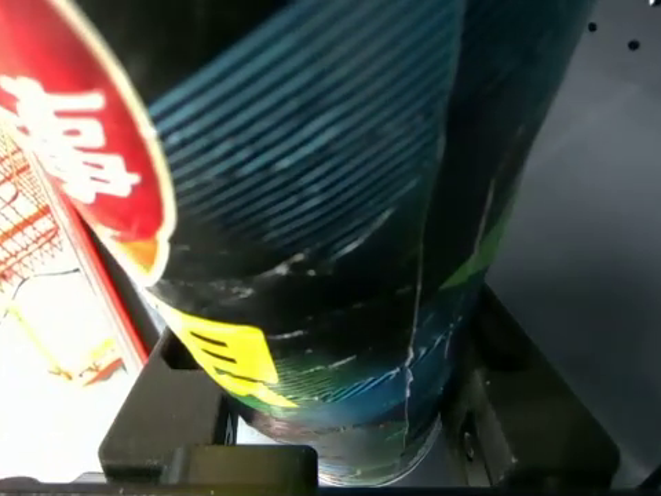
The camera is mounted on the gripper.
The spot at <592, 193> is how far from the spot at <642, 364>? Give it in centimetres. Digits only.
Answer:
8.6
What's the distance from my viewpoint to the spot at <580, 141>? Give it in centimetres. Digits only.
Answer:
24.9
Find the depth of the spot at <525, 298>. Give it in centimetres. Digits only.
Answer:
20.8
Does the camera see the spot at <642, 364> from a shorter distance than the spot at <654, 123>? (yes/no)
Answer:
yes
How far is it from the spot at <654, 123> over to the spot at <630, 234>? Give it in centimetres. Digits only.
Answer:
6.0
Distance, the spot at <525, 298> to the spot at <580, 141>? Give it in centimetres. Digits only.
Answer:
10.0
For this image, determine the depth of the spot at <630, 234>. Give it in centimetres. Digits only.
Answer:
21.8
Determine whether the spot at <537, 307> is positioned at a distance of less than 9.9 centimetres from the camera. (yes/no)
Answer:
no
